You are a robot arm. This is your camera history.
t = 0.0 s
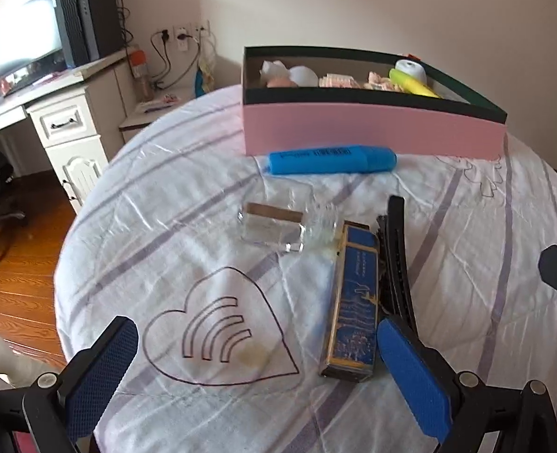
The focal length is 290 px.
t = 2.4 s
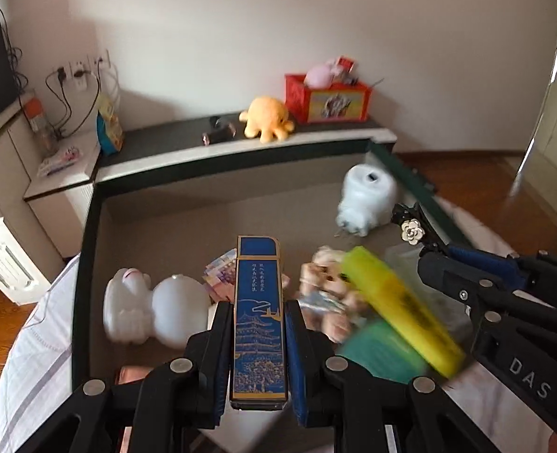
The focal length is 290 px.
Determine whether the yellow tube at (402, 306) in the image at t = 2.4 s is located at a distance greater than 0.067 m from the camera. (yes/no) yes
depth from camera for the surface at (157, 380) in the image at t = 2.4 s 0.065 m
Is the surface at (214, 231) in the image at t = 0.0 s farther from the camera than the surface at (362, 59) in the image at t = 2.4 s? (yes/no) no
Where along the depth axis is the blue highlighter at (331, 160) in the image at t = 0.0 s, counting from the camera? 0.210 m
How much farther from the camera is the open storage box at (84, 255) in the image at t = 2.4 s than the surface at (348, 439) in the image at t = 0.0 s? 0.081 m
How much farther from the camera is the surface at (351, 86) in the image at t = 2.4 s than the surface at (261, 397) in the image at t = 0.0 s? 1.022 m
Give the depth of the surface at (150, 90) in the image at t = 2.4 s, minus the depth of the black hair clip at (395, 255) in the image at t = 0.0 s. 0.877 m
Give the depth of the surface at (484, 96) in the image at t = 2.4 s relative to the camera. 1.558 m
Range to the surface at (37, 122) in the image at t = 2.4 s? 0.781 m
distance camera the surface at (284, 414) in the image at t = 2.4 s 0.149 m
